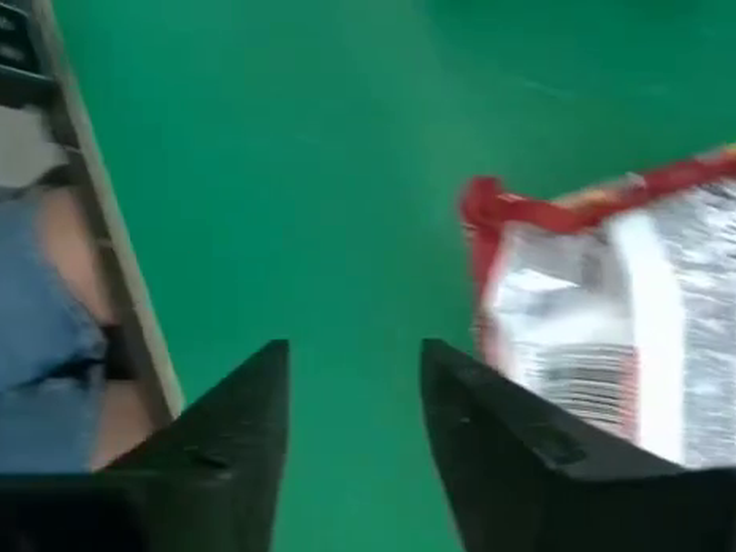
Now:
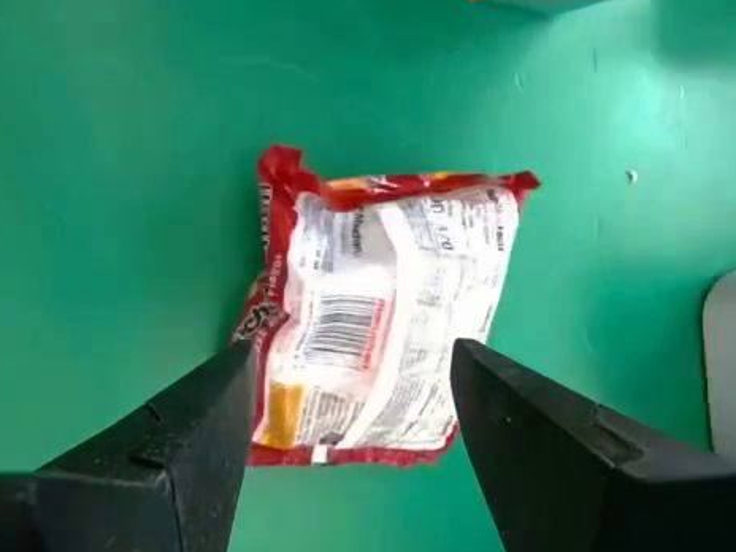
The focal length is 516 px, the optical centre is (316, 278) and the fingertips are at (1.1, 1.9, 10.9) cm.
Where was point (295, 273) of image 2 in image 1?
[500, 322]
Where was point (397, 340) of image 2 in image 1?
[662, 401]
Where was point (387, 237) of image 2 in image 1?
[619, 260]
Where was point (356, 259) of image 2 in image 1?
[590, 294]
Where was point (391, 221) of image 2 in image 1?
[629, 236]
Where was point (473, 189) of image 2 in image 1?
out of view
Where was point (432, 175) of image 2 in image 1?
[724, 152]
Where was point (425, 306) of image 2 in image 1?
[711, 352]
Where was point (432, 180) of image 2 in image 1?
[726, 160]
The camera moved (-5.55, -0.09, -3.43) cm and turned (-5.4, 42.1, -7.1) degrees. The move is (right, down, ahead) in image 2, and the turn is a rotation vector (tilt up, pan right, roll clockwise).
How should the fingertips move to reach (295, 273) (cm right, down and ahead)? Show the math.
In image 1: (500, 322)
Lens distortion: small
Without the rotation = (500, 322) rotated by (5.4, -42.1, 7.1) degrees = (99, 269)
Disparity in x = 99 - 295 = -196 px
Pixels from centre = 99 - 316 = -217 px
Depth = (focal length × move right - pixels from centre × move ahead) / disparity = (516 × (-5.55) - (-217) × (-3.43)) / (-196) = (-2863.8 - 744.31) / (-196) = -3608.11 / (-196) = 18.4 cm
Right of the camera = (x - centre x) × depth / focal length = (295 - 316) × 18.4 / 516 = -0.7 cm
Down from the camera = (y - centre y) × depth / focal length = (273 - 278) × 18.4 / 516 = -0.2 cm
Offset = (right, down, depth) - fingertips = (-0.7, -0.2, 18.4) - (1.1, 1.9, 10.9) = (-1.8, -2.1, 7.5) cm
Is that point where the fingertips would close? no
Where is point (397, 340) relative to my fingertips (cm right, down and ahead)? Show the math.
In image 1: (662, 401)
Lens distortion: small
Without the rotation = (662, 401) rotated by (5.4, -42.1, 7.1) degrees = (228, 347)
Disparity in x = 228 - 397 = -169 px
Pixels from centre = 228 - 316 = -88 px
Depth = (focal length × move right - pixels from centre × move ahead) / disparity = (516 × (-5.55) - (-88) × (-3.43)) / (-169) = (-2863.8 - 301.84) / (-169) = -3165.64 / (-169) = 18.7 cm
Right of the camera = (x - centre x) × depth / focal length = (397 - 316) × 18.7 / 516 = 2.9 cm
Down from the camera = (y - centre y) × depth / focal length = (340 - 278) × 18.7 / 516 = 2.2 cm
Offset = (right, down, depth) - fingertips = (2.9, 2.2, 18.7) - (1.1, 1.9, 10.9) = (1.8, 0.3, 7.8) cm
Is that point where the fingertips would close? no
